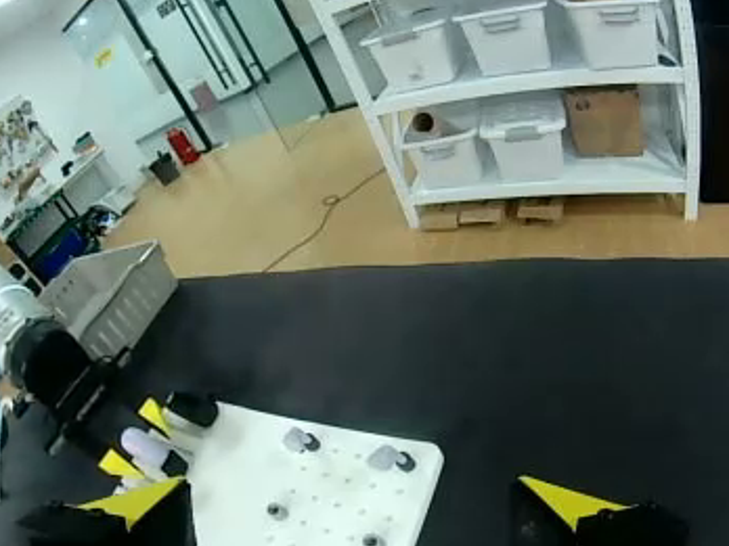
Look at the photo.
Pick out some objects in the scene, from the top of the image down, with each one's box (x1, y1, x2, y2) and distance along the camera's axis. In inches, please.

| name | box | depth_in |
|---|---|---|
| white plastic bin | [360, 8, 461, 90] | 49.0 |
| white storage shelf | [373, 50, 685, 115] | 42.8 |
| cardboard box | [566, 86, 645, 157] | 51.1 |
| white plastic bin | [480, 92, 566, 182] | 52.8 |
| white plastic bin | [402, 119, 486, 188] | 60.3 |
| white storage shelf | [413, 138, 685, 207] | 50.4 |
| gray plastic crate | [40, 241, 178, 358] | 20.0 |

